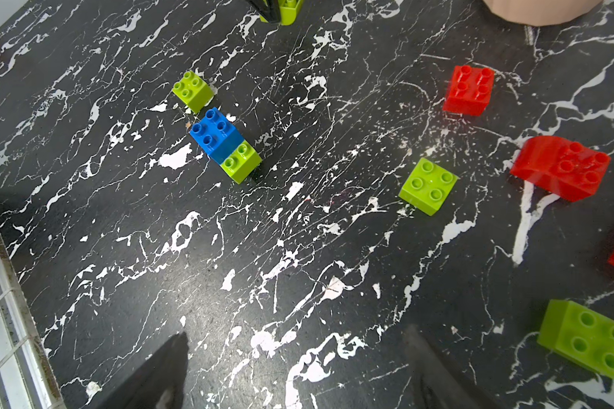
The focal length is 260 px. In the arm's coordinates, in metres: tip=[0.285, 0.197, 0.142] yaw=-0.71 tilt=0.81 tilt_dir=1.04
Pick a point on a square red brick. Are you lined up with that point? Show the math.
Square red brick: at (469, 88)
Where the gripper would land if it went straight down: (329, 319)
Error right in the picture ≈ 0.130 m
Error up in the picture ≈ 0.177 m
Picture right, in the arm's axes = (cos(yaw), sin(yaw)) = (cos(-0.71), sin(-0.71)) = (0.758, -0.652)
Picture up, in the arm's axes = (-sin(yaw), cos(yaw)) = (0.652, 0.758)
Move = error right × picture right + error up × picture up = 0.130 × (0.758, -0.652) + 0.177 × (0.652, 0.758) = (0.214, 0.049) m
Target = tip + move = (0.285, 0.197) + (0.214, 0.049) = (0.499, 0.246) m
Length of the move = √(0.214² + 0.049²) = 0.220 m
Lined up (within 0.02 m)? 0.220 ≥ 0.02, so no
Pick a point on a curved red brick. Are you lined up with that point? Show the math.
Curved red brick: at (562, 168)
Where the gripper would land if it went straight down: (329, 319)
Error right in the picture ≈ 0.177 m
Error up in the picture ≈ 0.102 m
Picture right, in the arm's axes = (cos(yaw), sin(yaw)) = (cos(-0.71), sin(-0.71)) = (0.758, -0.652)
Picture up, in the arm's axes = (-sin(yaw), cos(yaw)) = (0.652, 0.758)
Move = error right × picture right + error up × picture up = 0.177 × (0.758, -0.652) + 0.102 × (0.652, 0.758) = (0.201, -0.038) m
Target = tip + move = (0.285, 0.197) + (0.201, -0.038) = (0.486, 0.159) m
Length of the move = √(0.201² + (-0.038)²) = 0.205 m
Lined up (within 0.02 m)? 0.205 ≥ 0.02, so no
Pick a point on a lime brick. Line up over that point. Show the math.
Lime brick: at (241, 160)
Where the gripper would land if it went straight down: (329, 319)
Error right in the picture ≈ -0.069 m
Error up in the picture ≈ 0.121 m
Picture right, in the arm's axes = (cos(yaw), sin(yaw)) = (cos(-0.71), sin(-0.71)) = (0.758, -0.652)
Picture up, in the arm's axes = (-sin(yaw), cos(yaw)) = (0.652, 0.758)
Move = error right × picture right + error up × picture up = -0.069 × (0.758, -0.652) + 0.121 × (0.652, 0.758) = (0.027, 0.137) m
Target = tip + move = (0.285, 0.197) + (0.027, 0.137) = (0.312, 0.334) m
Length of the move = √(0.027² + 0.137²) = 0.140 m
Already lined up (within 0.02 m)? 0.140 ≥ 0.02, so no
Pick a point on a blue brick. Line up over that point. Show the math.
Blue brick: at (214, 131)
Where the gripper would land if it went straight down: (329, 319)
Error right in the picture ≈ -0.087 m
Error up in the picture ≈ 0.139 m
Picture right, in the arm's axes = (cos(yaw), sin(yaw)) = (cos(-0.71), sin(-0.71)) = (0.758, -0.652)
Picture up, in the arm's axes = (-sin(yaw), cos(yaw)) = (0.652, 0.758)
Move = error right × picture right + error up × picture up = -0.087 × (0.758, -0.652) + 0.139 × (0.652, 0.758) = (0.025, 0.162) m
Target = tip + move = (0.285, 0.197) + (0.025, 0.162) = (0.310, 0.359) m
Length of the move = √(0.025² + 0.162²) = 0.164 m
Already lined up (within 0.02 m)? 0.164 ≥ 0.02, so no
